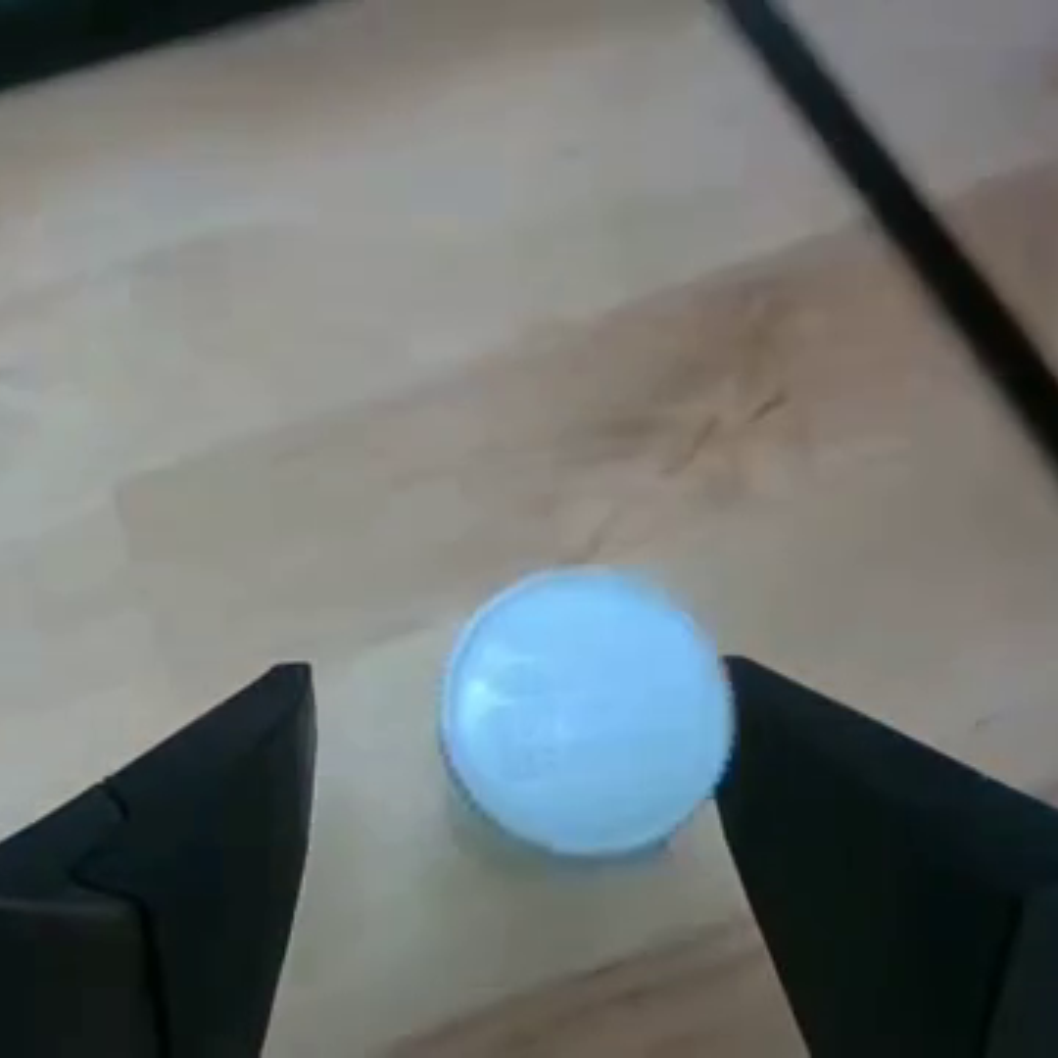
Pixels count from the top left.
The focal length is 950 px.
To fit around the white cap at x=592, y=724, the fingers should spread 2.4 cm.
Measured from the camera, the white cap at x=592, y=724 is 8.1 cm away.
